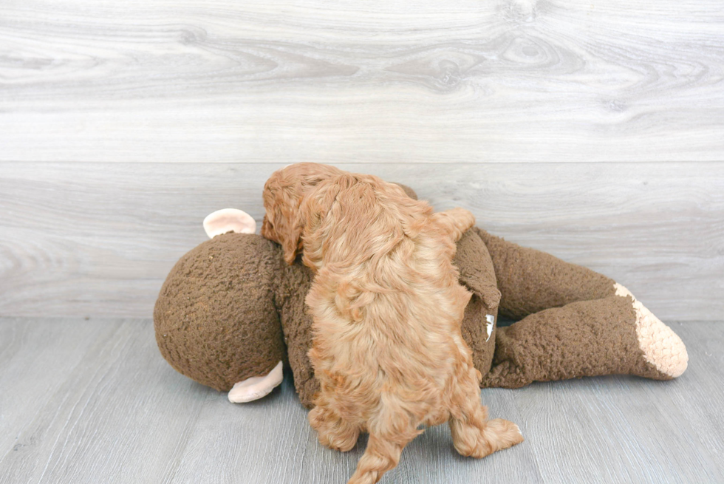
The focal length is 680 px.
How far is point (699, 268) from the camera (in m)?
0.906
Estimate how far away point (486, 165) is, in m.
0.859
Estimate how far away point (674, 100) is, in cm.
83.4
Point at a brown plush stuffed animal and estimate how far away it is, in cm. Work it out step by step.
Position in the image: (508, 279)
Edge pixels: (157, 305), (682, 342)
Apparent span = √((682 - 157)² + (342 - 305)²) = 526 px
Real span ≈ 60.0 cm
Depth = focal length × real span / apparent span = 680 × 60.0 / 526 = 77.6 cm
